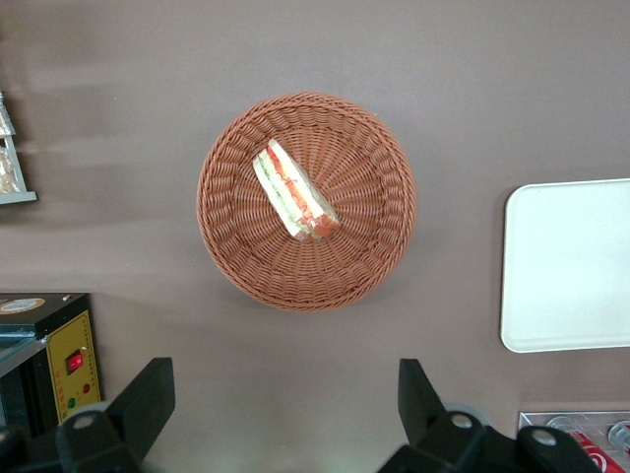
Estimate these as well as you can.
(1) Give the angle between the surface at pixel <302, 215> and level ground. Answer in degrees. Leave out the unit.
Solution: 30
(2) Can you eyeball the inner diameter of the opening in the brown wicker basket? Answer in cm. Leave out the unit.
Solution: 27
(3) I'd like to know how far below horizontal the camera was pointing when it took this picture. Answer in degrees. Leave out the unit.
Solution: 79
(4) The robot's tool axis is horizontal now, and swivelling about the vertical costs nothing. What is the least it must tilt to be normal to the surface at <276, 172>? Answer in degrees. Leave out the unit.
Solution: 42
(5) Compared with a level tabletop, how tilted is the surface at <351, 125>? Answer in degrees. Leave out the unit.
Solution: 64
